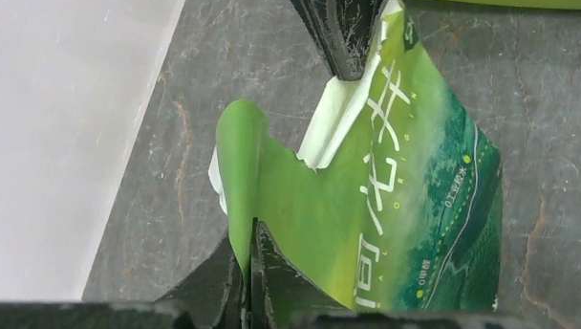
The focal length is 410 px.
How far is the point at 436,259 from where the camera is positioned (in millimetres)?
242

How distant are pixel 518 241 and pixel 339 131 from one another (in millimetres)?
240

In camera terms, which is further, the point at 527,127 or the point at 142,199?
the point at 142,199

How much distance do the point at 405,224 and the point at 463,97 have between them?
21.2 centimetres

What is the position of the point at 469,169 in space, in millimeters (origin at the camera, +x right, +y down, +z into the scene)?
(107, 3, 258)

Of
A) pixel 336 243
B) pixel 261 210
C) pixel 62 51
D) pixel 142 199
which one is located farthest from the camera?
pixel 142 199

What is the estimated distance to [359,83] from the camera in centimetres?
20.1

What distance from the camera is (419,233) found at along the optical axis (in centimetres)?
23.4

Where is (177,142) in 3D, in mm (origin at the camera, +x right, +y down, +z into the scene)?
(-162, -30, 576)

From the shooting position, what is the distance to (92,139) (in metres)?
0.582

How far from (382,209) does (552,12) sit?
27.7cm

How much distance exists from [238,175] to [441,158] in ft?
0.512

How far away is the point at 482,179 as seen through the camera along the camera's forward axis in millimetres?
268

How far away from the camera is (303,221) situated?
16.8 cm

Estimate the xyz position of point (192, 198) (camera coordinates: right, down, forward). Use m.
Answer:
(-0.131, 0.045, 0.539)

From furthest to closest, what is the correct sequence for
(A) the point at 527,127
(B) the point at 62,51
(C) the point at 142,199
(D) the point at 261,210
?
(C) the point at 142,199
(B) the point at 62,51
(A) the point at 527,127
(D) the point at 261,210

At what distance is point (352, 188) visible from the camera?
19.6 centimetres

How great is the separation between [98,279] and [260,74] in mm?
398

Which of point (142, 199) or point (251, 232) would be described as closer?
point (251, 232)

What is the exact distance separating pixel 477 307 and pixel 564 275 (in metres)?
0.090

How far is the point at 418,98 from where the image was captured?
24.2 centimetres

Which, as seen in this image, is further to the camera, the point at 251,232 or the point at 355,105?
the point at 355,105

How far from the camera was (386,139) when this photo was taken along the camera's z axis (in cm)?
22.4
